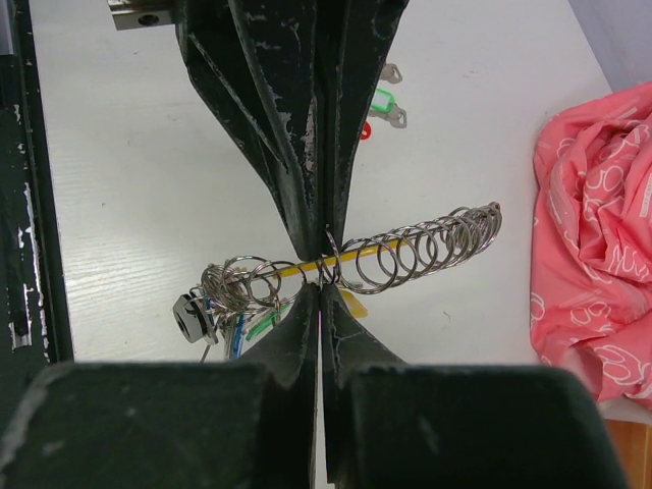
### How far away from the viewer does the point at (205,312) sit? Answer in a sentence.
The camera's distance to the point at (205,312) comes out to 0.169 m.

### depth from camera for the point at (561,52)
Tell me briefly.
The depth at the point at (561,52) is 0.552 m.

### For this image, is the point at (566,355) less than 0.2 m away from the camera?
no

